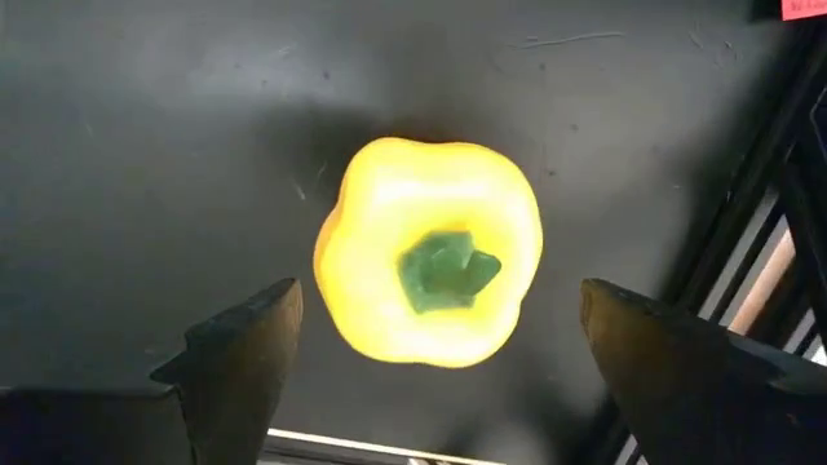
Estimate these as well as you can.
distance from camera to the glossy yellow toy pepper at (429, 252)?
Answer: 128mm.
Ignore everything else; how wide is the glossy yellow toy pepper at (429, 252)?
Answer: 73mm.
